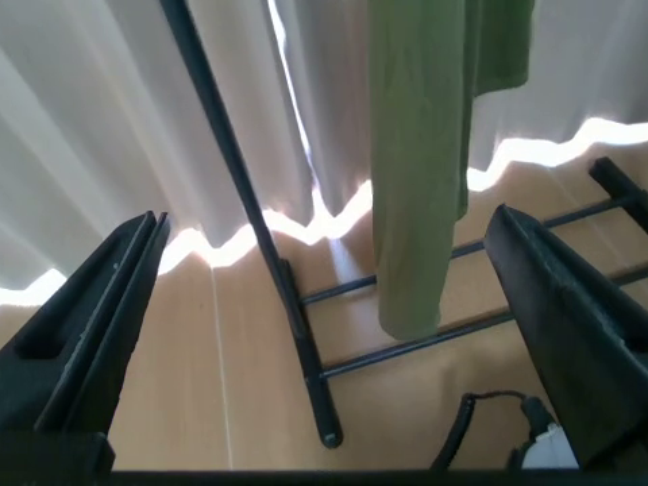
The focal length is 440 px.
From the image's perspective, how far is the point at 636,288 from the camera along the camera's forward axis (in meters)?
0.876

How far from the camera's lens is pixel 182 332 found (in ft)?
3.183

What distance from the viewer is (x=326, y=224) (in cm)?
106.4

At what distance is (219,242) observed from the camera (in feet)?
3.494

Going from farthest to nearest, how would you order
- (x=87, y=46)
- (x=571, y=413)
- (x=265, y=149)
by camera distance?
1. (x=265, y=149)
2. (x=87, y=46)
3. (x=571, y=413)

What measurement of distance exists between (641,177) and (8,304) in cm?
152.7

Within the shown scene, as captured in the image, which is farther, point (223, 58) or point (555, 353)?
point (223, 58)

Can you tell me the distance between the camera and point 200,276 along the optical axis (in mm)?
1045

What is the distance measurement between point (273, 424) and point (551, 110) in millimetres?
870

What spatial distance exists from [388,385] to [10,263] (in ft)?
2.856

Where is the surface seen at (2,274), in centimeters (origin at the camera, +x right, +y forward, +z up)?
(-75.1, 98.0, -7.4)

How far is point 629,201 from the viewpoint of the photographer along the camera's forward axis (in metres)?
0.968

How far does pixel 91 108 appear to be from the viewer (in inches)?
29.12

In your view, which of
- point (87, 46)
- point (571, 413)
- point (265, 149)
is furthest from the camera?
point (265, 149)

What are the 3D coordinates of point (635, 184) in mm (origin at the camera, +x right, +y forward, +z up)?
(653, 980, 124)

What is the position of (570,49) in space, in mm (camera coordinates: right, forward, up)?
(466, 876, 369)

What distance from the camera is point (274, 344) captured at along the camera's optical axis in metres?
0.922

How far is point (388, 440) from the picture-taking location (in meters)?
0.774

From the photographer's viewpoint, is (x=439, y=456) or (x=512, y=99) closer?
(x=439, y=456)

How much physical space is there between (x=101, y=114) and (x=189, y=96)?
0.516 ft

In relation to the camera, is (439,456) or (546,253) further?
(439,456)

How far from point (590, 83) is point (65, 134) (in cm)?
102.1

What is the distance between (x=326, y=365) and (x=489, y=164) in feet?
1.958
